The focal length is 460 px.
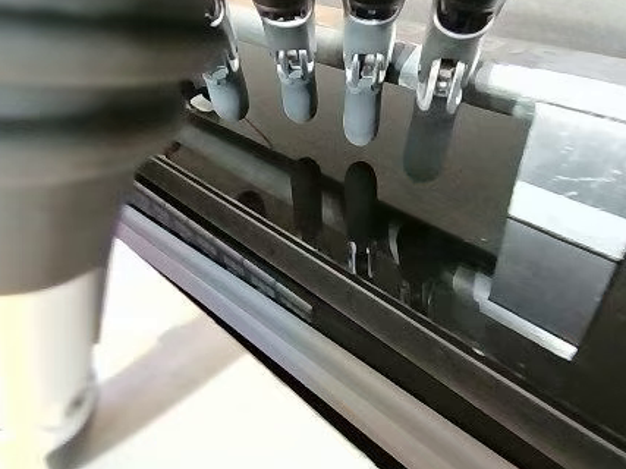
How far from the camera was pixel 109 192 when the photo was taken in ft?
0.211

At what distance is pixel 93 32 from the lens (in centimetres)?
4.8

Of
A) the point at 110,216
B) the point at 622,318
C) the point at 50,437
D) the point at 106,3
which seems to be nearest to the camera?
the point at 106,3

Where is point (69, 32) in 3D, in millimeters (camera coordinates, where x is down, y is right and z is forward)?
(-21, -25, 47)

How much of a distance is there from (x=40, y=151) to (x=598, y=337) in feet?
0.392

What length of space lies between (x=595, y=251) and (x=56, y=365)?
4.97 inches

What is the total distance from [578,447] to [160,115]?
104 millimetres

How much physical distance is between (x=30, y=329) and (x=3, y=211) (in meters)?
0.024

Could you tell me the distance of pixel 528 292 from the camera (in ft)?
0.397

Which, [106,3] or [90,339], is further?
[90,339]

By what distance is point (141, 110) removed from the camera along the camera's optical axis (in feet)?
0.187

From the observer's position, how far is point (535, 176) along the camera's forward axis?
0.128 m

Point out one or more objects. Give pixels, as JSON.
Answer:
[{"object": "handle bar", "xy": [497, 88]}]

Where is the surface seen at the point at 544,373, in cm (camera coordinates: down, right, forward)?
(3.2, 5.4, 10.9)

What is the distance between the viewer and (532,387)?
0.108 m

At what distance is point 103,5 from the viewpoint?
0.046m

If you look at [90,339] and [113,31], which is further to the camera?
[90,339]

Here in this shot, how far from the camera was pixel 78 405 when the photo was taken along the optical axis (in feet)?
0.300
